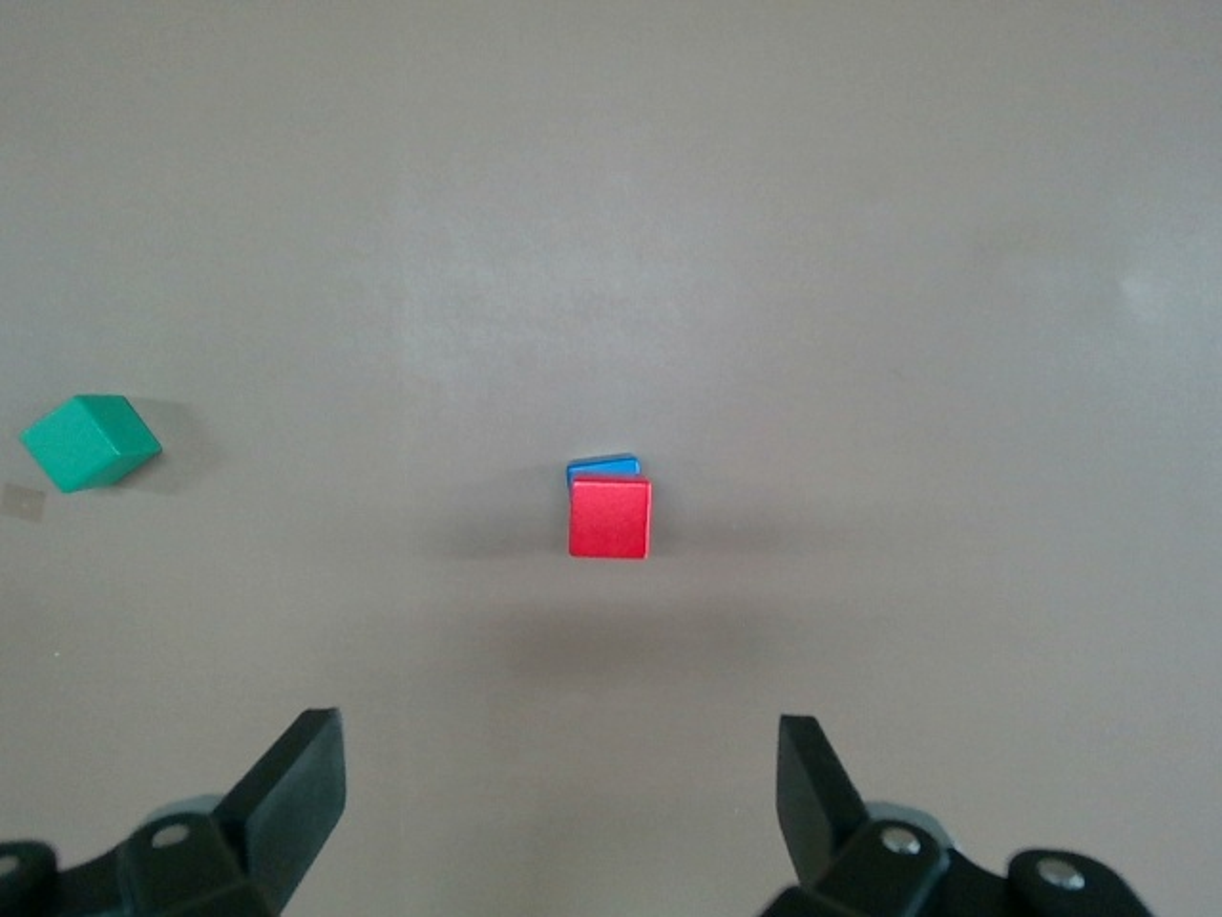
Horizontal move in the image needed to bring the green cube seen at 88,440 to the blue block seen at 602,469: right.
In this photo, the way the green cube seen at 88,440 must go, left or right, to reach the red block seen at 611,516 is right.
